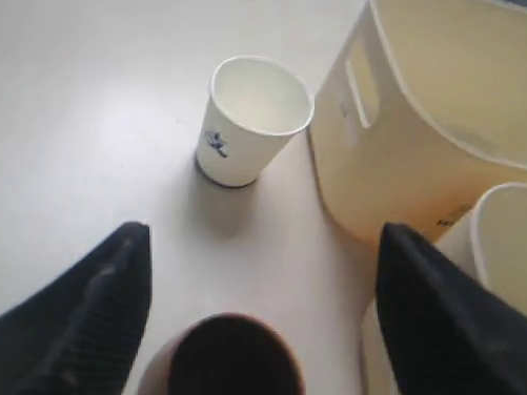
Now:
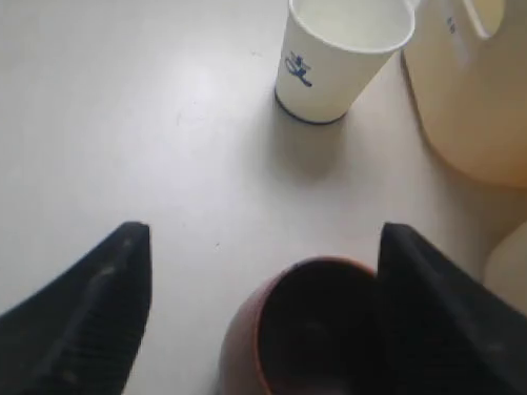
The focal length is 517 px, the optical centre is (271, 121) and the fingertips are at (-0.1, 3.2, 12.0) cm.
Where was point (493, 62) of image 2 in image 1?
[373, 147]
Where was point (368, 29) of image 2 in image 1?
[276, 113]
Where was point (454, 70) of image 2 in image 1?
[345, 149]
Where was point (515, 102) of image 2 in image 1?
[389, 180]
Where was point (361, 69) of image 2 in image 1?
[268, 148]
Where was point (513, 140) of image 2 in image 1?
[389, 210]
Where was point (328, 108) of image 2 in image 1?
[241, 175]
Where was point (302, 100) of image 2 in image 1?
[219, 167]
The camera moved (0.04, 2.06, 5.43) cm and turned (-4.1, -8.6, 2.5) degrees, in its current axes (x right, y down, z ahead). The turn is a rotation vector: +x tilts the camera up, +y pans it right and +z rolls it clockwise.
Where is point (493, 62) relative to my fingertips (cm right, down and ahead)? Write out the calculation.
In image 1: (373, 147)
Lens distortion: small
Without the rotation = (373, 147) rotated by (4.1, 8.6, -2.5) degrees = (457, 104)
Parallax in y = 104 - 62 = 42 px
Pixels from centre = 104 - 121 = -17 px
Depth = (focal length * move down - pixels from centre * move ahead) / parallax = (517 * 2.06 - (-17) * 5.43) / 42 = (1065.02 - (-92.31)) / 42 = 1157.33 / 42 = 27.6 cm
Right of the camera = (x - centre x) * depth / focal length = (493 - 271) * 27.6 / 517 = 11.9 cm
Down from the camera = (y - centre y) * depth / focal length = (62 - 121) * 27.6 / 517 = -3.1 cm
Offset = (right, down, depth) - fingertips = (11.9, -3.1, 27.6) - (-0.1, 3.2, 12.0) = (12.0, -6.3, 15.6) cm
Would the fingertips close on that exact spot? no
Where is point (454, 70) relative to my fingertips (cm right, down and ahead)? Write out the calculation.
In image 1: (345, 149)
Lens distortion: small
Without the rotation = (345, 149) rotated by (4.1, 8.6, -2.5) degrees = (427, 107)
Parallax in y = 107 - 70 = 37 px
Pixels from centre = 107 - 121 = -14 px
Depth = (focal length * move down - pixels from centre * move ahead) / parallax = (517 * 2.06 - (-14) * 5.43) / 37 = (1065.02 - (-76.02)) / 37 = 1141.04 / 37 = 30.8 cm
Right of the camera = (x - centre x) * depth / focal length = (454 - 271) * 30.8 / 517 = 10.9 cm
Down from the camera = (y - centre y) * depth / focal length = (70 - 121) * 30.8 / 517 = -3.0 cm
Offset = (right, down, depth) - fingertips = (10.9, -3.0, 30.8) - (-0.1, 3.2, 12.0) = (11.0, -6.2, 18.8) cm
Would the fingertips close on that exact spot? no
